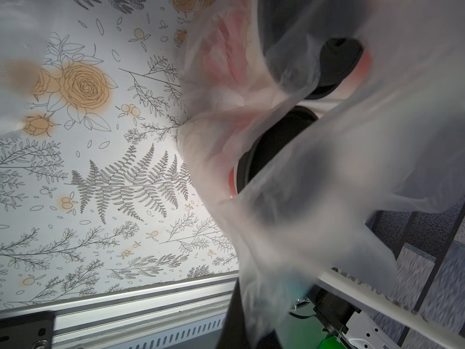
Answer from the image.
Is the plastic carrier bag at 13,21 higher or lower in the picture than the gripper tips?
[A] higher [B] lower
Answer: A
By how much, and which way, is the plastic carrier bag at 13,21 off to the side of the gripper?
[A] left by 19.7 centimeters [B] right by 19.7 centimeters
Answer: A
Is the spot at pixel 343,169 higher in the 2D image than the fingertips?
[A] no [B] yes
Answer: B
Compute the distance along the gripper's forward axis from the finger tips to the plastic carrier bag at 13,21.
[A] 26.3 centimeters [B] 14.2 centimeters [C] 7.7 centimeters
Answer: B
